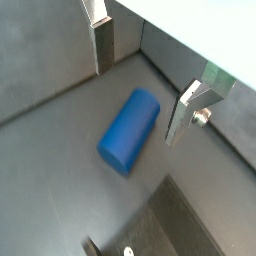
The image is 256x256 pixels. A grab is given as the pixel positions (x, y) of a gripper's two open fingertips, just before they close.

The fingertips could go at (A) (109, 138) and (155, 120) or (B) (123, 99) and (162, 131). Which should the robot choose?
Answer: B

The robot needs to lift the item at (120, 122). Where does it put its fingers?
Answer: [[112, 119], [151, 147]]

